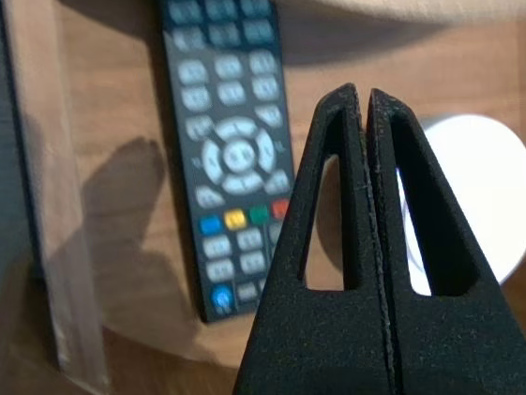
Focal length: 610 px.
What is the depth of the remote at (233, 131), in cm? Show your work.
Physical size ~ 4.6 cm
Edge pixels: (178, 138), (288, 125)
Apparent size = sqrt((288 - 178)**2 + (138 - 125)**2) = 111 px
Depth = focal length * physical size / apparent size = 610 * 4.6 / 111 = 25.3 cm
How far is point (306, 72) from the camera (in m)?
0.280
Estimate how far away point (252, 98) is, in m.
0.253
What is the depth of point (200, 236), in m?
0.253
